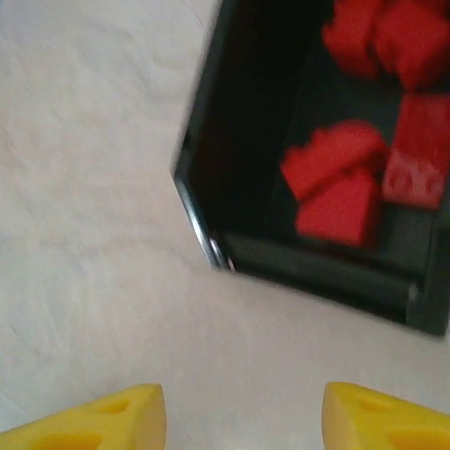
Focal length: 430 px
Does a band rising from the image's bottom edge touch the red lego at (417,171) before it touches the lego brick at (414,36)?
yes
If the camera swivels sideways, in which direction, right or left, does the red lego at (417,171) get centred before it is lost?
right
